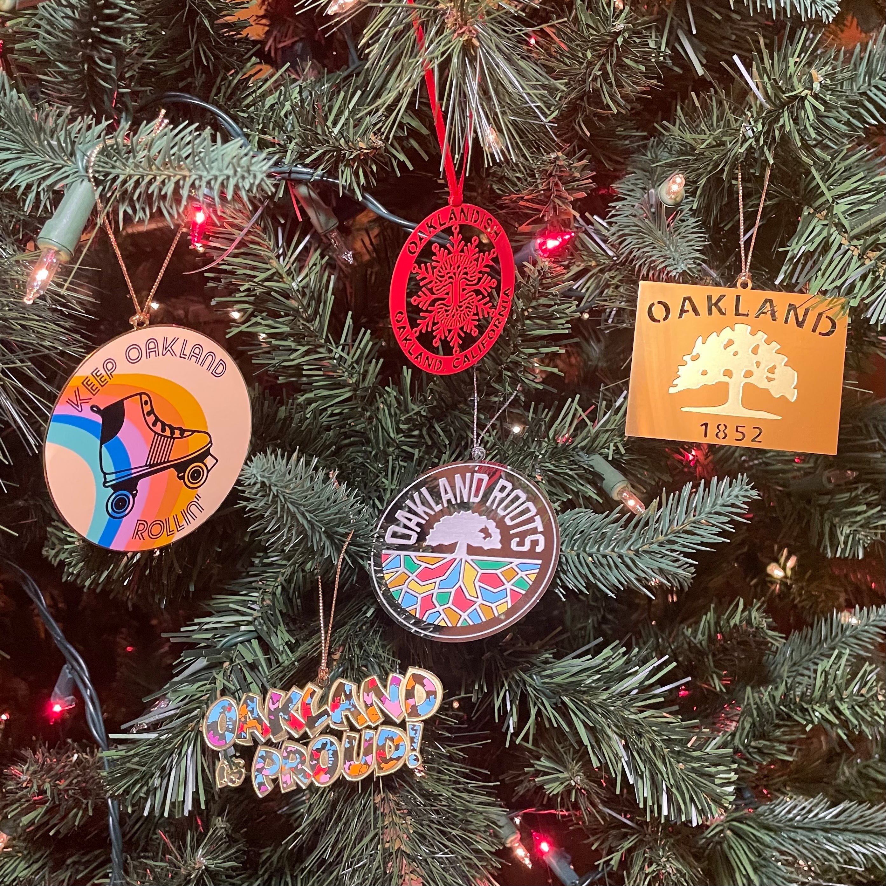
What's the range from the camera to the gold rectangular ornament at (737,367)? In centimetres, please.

36.3 centimetres or so.

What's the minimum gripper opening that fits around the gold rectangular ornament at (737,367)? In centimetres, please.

roughly 7.7 centimetres

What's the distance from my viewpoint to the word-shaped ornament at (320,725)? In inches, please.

Close to 13.4 inches.

